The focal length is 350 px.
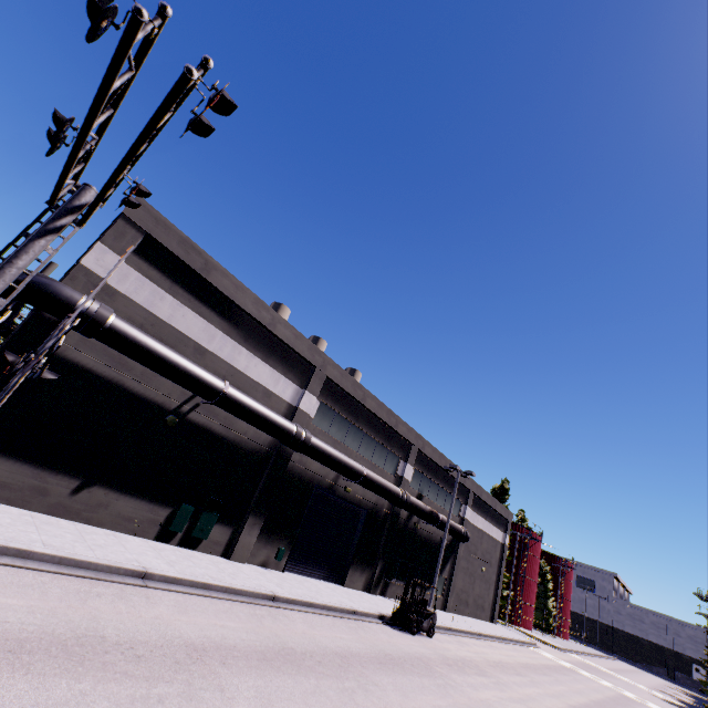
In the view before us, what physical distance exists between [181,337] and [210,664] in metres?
11.2

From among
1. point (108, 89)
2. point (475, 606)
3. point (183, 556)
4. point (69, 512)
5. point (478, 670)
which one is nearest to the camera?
point (108, 89)

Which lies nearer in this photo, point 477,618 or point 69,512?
point 69,512

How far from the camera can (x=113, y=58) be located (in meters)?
5.39

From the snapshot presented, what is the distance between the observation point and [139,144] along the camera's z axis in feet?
22.1

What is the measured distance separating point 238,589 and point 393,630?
8.76 metres

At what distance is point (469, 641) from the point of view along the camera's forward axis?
2175cm

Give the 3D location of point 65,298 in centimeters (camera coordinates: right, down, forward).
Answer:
(-886, -172, 1088)

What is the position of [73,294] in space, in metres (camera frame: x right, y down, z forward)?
(-8.77, -1.85, 11.07)

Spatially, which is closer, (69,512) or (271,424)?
(69,512)

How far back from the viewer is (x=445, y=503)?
30250mm

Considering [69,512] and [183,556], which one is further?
[183,556]

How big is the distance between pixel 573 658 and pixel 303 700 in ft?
146

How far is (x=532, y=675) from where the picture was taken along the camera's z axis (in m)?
19.1

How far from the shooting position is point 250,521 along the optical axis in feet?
53.9

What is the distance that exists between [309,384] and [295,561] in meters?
9.40

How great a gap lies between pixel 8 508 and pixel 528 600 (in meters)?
59.1

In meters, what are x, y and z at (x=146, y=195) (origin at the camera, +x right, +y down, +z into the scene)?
(-5.19, -3.97, 8.86)

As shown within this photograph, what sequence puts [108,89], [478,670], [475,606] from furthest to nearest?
[475,606], [478,670], [108,89]

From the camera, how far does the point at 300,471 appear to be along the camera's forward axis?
62.2 ft

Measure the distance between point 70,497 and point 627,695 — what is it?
38.6 m

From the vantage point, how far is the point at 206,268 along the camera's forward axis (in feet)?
50.4

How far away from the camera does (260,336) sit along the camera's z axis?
17.5 metres
